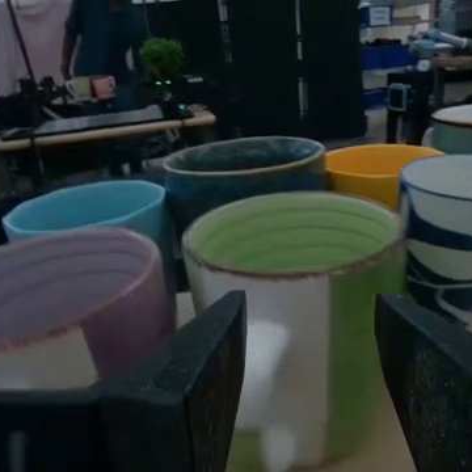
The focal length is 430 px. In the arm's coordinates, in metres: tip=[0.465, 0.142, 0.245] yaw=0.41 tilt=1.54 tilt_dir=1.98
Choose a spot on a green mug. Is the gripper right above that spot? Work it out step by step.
Green mug: pixel (296, 315)
Spot straight below the gripper: (317, 327)
Gap right in the picture ≈ -0.004 m
Gap up in the picture ≈ 0.028 m
Picture right, in the arm's axes = (cos(yaw), sin(yaw)) = (cos(0.41), sin(0.41)) = (0.917, 0.399)
Picture up, in the arm's axes = (-sin(yaw), cos(yaw)) = (-0.399, 0.917)
Move = gap right × picture right + gap up × picture up = -0.004 × (0.917, 0.399) + 0.028 × (-0.399, 0.917) = (-0.015, 0.024) m
Goal = tip + move = (0.465, 0.142) + (-0.015, 0.024) = (0.450, 0.166) m
Distance to move = √((-0.015)² + 0.024²) = 0.028 m
Lined up (within 0.02 m)? 0.028 ≥ 0.02, so no
